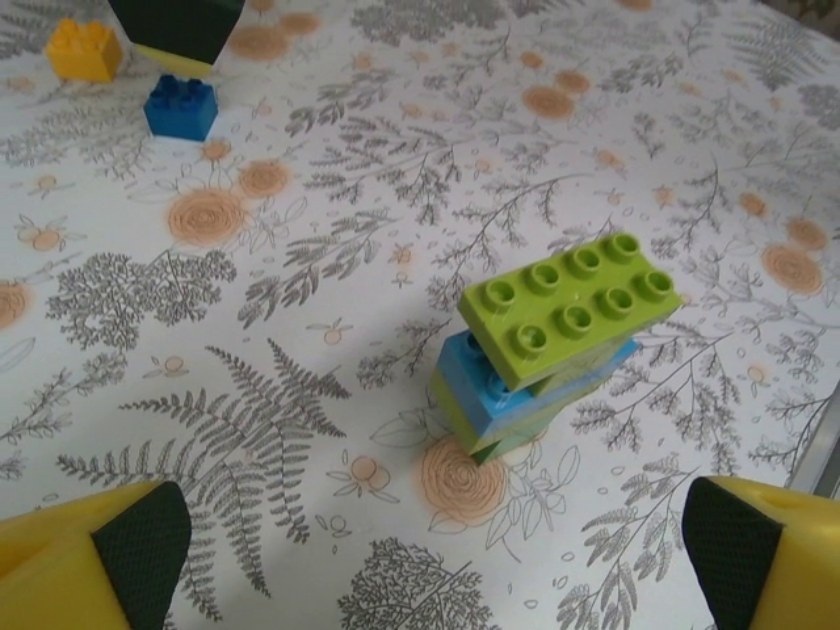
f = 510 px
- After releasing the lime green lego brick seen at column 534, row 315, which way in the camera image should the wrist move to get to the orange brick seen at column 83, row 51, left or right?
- left
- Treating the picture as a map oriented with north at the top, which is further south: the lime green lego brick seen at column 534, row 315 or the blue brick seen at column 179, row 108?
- the lime green lego brick
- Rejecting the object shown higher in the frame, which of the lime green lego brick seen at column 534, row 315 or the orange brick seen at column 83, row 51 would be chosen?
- the lime green lego brick
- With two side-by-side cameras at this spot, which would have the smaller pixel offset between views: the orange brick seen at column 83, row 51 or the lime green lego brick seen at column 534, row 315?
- the orange brick
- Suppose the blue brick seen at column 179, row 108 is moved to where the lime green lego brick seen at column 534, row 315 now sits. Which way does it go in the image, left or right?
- right
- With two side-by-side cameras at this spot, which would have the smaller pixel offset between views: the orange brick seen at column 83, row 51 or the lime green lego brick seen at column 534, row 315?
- the orange brick
